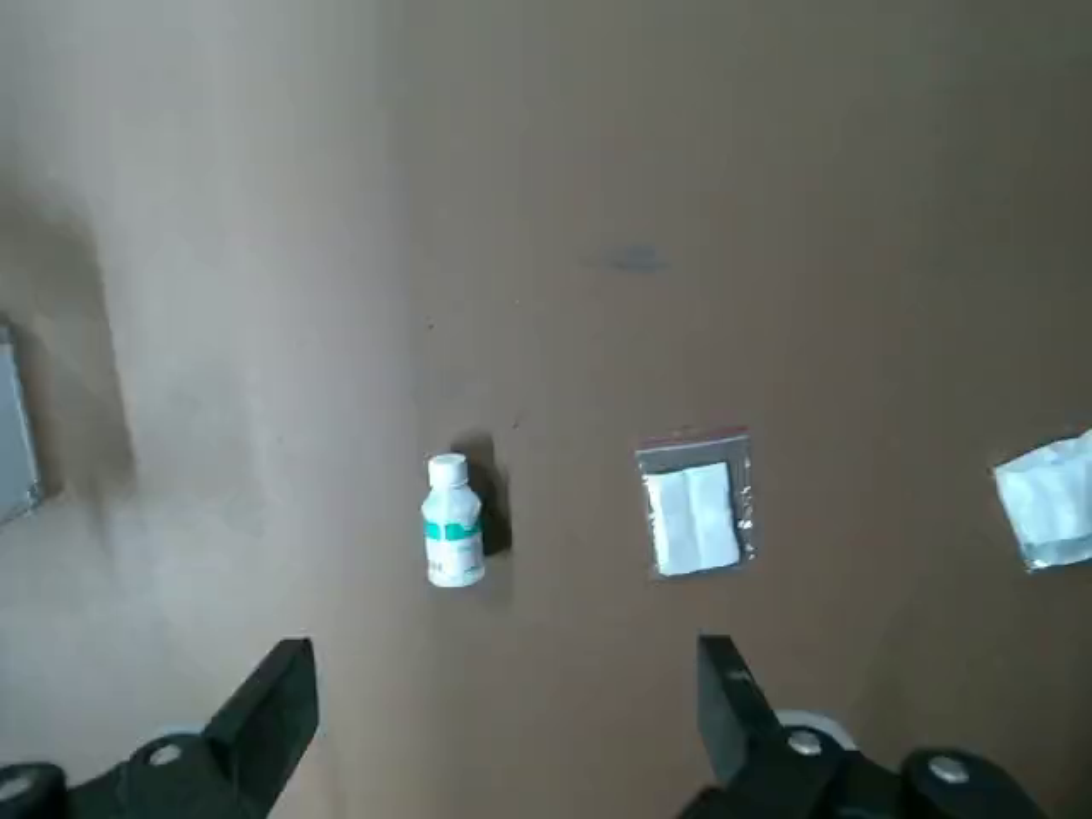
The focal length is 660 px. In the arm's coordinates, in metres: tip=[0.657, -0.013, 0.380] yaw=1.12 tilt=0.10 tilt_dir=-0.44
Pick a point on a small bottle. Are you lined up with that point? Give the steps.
Small bottle: at (453, 524)
Spot straight below the gripper: (538, 379)
Offset right in the picture ≈ -0.065 m
Offset up in the picture ≈ -0.105 m
Picture right, in the arm's axes = (cos(yaw), sin(yaw)) = (cos(1.12), sin(1.12)) = (0.436, 0.900)
Picture up, in the arm's axes = (-sin(yaw), cos(yaw)) = (-0.900, 0.436)
Move = offset right · picture right + offset up · picture up = -0.065 · (0.436, 0.900) + (-0.105) · (-0.900, 0.436) = (0.066, -0.104) m
New position = tip + move = (0.657, -0.013) + (0.066, -0.104) = (0.723, -0.117) m
Length of the move = √(0.066² + (-0.104)²) = 0.123 m
Lined up (within 0.02 m)? 0.123 ≥ 0.02, so no
